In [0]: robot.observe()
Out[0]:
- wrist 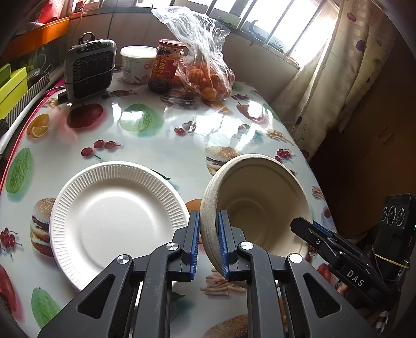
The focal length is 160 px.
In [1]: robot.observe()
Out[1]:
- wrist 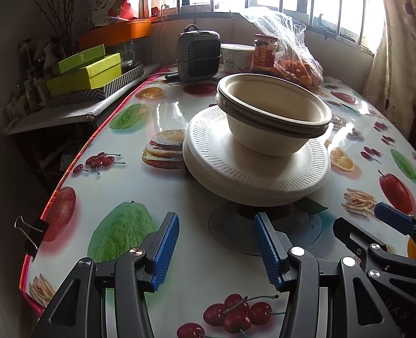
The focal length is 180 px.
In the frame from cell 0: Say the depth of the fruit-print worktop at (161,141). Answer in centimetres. 27
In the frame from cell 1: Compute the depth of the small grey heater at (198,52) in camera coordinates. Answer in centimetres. 37
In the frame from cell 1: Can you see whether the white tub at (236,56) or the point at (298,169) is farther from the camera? white tub at (236,56)
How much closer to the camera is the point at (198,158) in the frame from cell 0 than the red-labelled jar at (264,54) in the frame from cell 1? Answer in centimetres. 12
